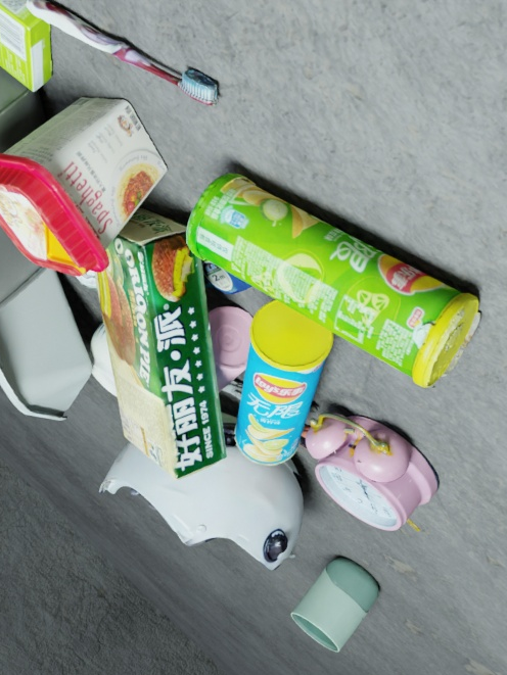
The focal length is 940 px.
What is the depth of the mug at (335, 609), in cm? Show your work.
Opposite edges: (363, 567), (311, 638)
Actual span parallel to the image plane ≈ 12.3 cm
Span in pixels = √((363 - 311)² + (638 - 567)²) = 88 px
Depth = focal length × actual span / span in pixels = 940 × 12.3 / 88 = 131.4 cm
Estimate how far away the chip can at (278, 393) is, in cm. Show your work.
Opposite edges: (300, 313), (250, 460)
Actual span parallel to the image plane ≈ 14.6 cm
Span in pixels = √((300 - 250)² + (460 - 313)²) = 155 px
Depth = focal length × actual span / span in pixels = 940 × 14.6 / 155 = 88.5 cm
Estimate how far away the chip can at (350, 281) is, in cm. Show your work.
Opposite edges: (193, 209), (463, 348)
Actual span parallel to the image plane ≈ 22.1 cm
Span in pixels = √((463 - 193)² + (348 - 209)²) = 304 px
Depth = focal length × actual span / span in pixels = 940 × 22.1 / 304 = 68.3 cm
